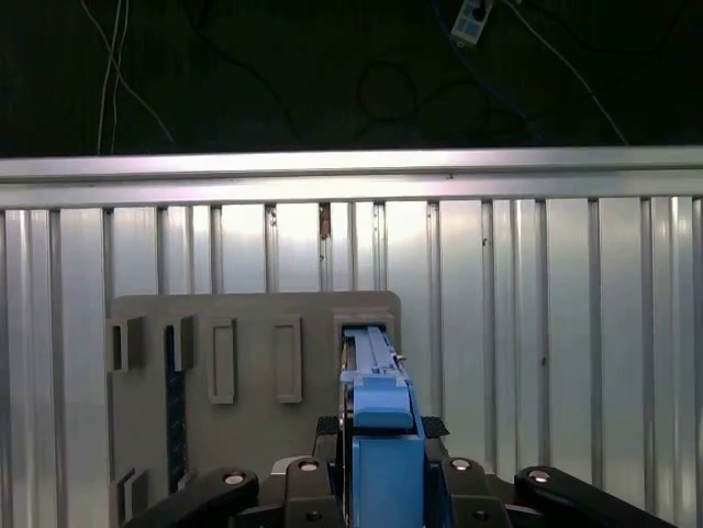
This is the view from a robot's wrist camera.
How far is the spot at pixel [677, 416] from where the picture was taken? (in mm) Looks like 319 millimetres.
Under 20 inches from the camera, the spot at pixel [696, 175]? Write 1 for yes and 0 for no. 1
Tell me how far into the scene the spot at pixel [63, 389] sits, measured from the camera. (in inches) Maybe 12.5 inches.
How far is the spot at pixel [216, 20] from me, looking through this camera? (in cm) I'd say 112.5 centimetres.
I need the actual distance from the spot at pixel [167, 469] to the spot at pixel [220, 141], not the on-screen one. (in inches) Somewhere around 39.0 inches.
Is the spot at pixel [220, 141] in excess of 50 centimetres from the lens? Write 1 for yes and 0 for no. 1
